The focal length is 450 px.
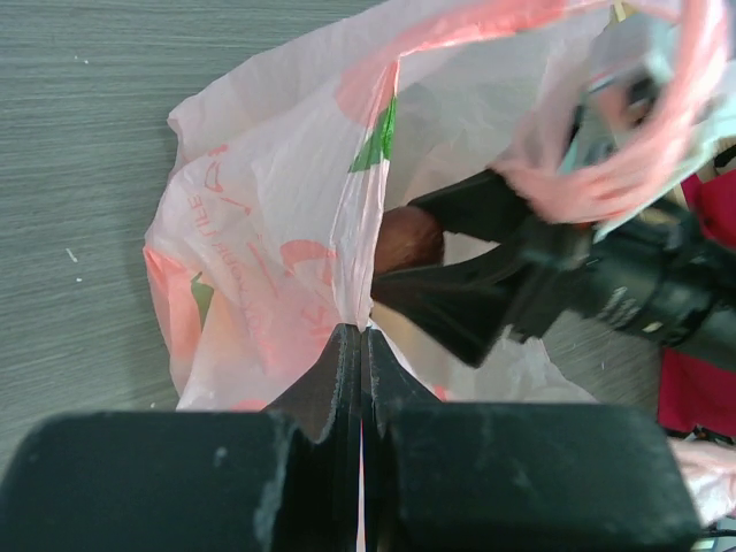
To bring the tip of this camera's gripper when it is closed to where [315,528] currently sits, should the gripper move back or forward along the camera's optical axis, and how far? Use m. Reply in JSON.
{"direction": "back", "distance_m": 0.094}

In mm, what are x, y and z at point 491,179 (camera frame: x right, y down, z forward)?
(70, -56, 257)

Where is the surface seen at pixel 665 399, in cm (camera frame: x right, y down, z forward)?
(38.6, 15.8, 58.3)

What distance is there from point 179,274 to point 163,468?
0.265 metres

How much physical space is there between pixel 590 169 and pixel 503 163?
2.67 inches

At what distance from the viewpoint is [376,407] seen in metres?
0.082

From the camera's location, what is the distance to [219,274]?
252mm

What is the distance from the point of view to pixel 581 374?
0.522 metres

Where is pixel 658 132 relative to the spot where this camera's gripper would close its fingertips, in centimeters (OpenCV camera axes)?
(10.1, -6.7, 0.2)

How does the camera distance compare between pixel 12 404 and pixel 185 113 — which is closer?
pixel 12 404

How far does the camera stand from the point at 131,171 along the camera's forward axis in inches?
12.99

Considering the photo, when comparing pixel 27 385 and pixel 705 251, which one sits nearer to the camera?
pixel 705 251

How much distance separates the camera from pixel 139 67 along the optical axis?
340 millimetres

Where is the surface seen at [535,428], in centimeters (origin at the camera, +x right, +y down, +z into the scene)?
(1.2, 1.1, 3.4)

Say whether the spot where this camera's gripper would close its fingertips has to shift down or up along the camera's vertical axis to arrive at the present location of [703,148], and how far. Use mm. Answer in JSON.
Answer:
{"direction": "up", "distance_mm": 63}

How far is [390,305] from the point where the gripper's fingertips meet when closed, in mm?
116

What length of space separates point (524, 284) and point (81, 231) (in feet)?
0.964

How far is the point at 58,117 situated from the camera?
31.2cm

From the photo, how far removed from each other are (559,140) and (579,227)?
4.2cm

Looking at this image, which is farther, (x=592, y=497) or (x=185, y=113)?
(x=185, y=113)

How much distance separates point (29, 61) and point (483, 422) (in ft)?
1.312

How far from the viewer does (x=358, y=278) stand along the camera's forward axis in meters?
0.142

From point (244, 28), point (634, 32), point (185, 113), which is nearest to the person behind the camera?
point (634, 32)

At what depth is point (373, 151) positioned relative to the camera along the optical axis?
0.144m

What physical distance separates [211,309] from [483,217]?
0.587 feet

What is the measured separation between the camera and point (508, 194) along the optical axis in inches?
10.12

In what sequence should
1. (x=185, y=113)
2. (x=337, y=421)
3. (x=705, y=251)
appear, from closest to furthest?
(x=337, y=421) < (x=705, y=251) < (x=185, y=113)
